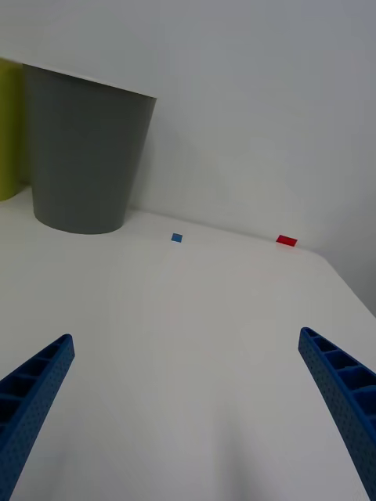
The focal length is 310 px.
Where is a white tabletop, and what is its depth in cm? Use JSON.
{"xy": [197, 329], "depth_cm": 35.7}
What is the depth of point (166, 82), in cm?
56.4
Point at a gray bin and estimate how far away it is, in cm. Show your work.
Location: (82, 153)
Endpoints: (51, 226), (89, 81)
Apparent size = √((89 - 51)² + (226 - 81)²) = 150 px
Physical size ≈ 23.5 cm
Depth = focal length × physical size / apparent size = 310 × 23.5 / 150 = 48.6 cm
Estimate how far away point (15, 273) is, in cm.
38.3
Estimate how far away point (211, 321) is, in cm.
37.6
